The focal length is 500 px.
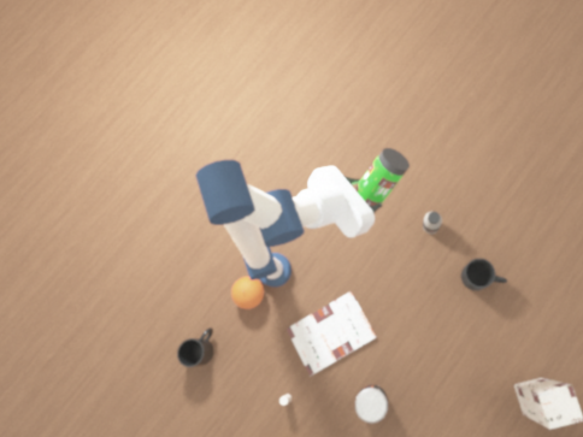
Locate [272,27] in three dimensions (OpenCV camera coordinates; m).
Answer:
(-0.056, -0.601, 1.559)

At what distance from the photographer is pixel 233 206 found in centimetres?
70.3

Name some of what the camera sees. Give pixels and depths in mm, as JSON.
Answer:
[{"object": "mug", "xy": [194, 350], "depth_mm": 1363}, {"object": "box", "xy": [549, 402], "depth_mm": 987}, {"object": "book", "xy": [330, 334], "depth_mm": 1298}]

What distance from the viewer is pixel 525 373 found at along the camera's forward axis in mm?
1196

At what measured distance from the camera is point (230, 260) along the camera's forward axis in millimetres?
1406

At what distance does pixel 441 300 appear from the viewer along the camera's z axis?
4.181 ft

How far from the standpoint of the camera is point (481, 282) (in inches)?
49.65

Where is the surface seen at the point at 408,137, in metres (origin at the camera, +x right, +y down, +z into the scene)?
(0.335, -0.232, 1.392)

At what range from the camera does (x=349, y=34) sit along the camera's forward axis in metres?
1.504

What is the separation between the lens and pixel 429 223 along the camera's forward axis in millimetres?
1245

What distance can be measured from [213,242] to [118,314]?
1.030 feet

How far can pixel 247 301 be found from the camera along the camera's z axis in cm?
130.1
